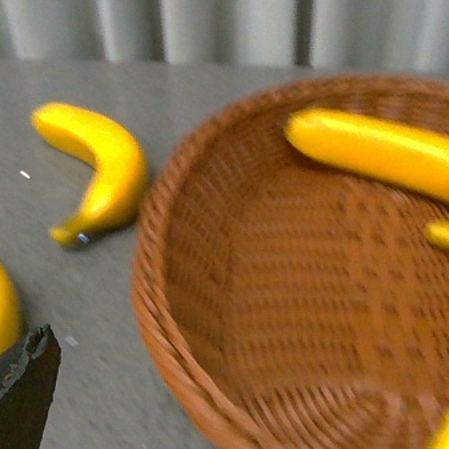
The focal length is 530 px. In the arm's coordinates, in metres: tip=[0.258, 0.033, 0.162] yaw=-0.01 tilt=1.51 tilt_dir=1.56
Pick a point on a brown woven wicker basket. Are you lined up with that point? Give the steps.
Brown woven wicker basket: pixel (316, 337)
Where the gripper would land if lowered vertically: below the picture
Offset right in the picture ≈ 0.040 m
Offset up in the picture ≈ 0.125 m
Picture right, in the arm's axes = (cos(yaw), sin(yaw)) = (cos(-0.01), sin(-0.01)) = (1.000, -0.010)
Picture up, in the arm's axes = (-sin(yaw), cos(yaw)) = (0.010, 1.000)
Move = offset right * picture right + offset up * picture up = 0.040 * (1.000, -0.010) + 0.125 * (0.010, 1.000) = (0.041, 0.125) m
New position = tip + move = (0.258, 0.033) + (0.041, 0.125) = (0.299, 0.158) m
Length of the move = sqrt(0.041^2 + 0.125^2) = 0.132 m
Lined up (within 0.02 m)? 0.132 >= 0.02, so no
